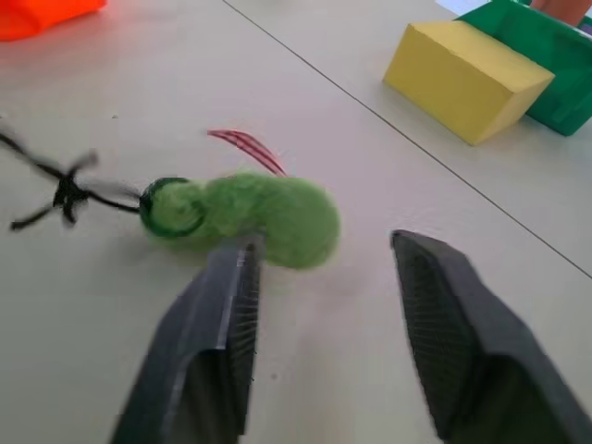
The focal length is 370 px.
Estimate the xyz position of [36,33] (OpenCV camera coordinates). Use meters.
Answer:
(-0.158, -0.117, 0.223)

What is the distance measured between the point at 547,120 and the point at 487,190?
6.86 inches

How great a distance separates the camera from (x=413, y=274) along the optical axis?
0.09 m

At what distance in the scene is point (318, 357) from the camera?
0.427 feet

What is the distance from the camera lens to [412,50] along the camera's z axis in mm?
289

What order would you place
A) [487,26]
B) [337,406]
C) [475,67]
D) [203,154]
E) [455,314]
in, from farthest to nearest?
[487,26] → [475,67] → [203,154] → [337,406] → [455,314]

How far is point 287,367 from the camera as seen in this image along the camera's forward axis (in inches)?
4.92

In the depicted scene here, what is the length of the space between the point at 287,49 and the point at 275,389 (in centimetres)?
28.1

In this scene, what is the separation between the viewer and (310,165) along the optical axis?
211 millimetres

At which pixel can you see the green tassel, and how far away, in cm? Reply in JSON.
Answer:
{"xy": [269, 217], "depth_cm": 13.3}

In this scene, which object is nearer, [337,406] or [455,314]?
[455,314]

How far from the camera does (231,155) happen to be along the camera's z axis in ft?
0.65

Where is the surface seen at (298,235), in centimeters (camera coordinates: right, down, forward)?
(0.2, 0.5, 13.1)

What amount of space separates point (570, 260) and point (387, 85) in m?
0.19

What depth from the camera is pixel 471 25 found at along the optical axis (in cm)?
34.4

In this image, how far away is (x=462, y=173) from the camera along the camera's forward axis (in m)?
0.25

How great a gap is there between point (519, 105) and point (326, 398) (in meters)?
0.29

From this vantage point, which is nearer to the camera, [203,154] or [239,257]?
[239,257]
